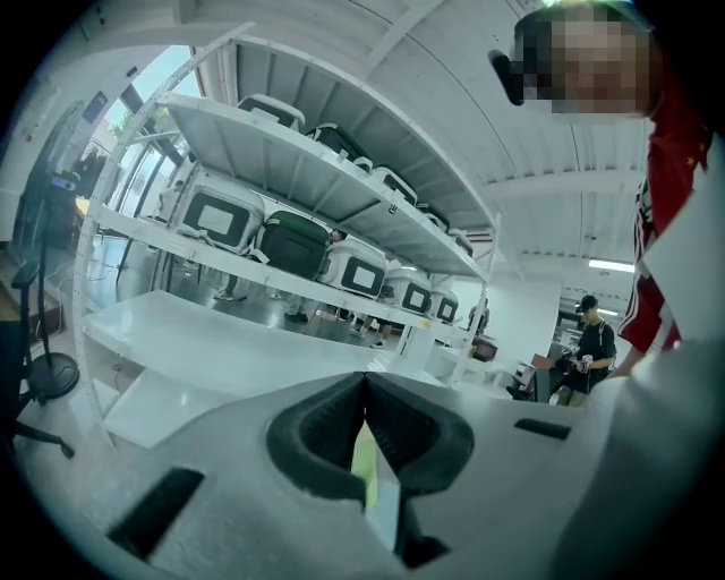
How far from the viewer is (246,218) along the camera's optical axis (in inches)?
21.00

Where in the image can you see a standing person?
[588,339]

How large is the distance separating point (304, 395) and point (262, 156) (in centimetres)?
81.9

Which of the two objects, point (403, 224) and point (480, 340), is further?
point (480, 340)

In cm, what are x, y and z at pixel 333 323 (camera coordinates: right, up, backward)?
(-50.0, -66.4, -308.8)

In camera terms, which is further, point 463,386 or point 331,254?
point 463,386

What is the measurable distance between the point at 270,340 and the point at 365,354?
677 mm

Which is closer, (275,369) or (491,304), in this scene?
(275,369)

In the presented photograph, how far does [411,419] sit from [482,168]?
8.563 feet

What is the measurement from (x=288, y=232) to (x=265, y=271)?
25.8 centimetres

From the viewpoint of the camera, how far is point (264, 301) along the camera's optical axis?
3.023 metres

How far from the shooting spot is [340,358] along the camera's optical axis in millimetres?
978

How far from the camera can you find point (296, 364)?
721mm

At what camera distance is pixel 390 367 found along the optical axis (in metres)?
1.108

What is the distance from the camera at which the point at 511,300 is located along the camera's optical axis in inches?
137.42

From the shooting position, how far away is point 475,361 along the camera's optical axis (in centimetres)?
150.9

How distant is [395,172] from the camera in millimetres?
780

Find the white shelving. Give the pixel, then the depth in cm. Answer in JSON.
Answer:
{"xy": [283, 170], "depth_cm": 64.0}

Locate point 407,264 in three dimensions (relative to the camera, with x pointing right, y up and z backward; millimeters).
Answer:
(425, 212, -1518)
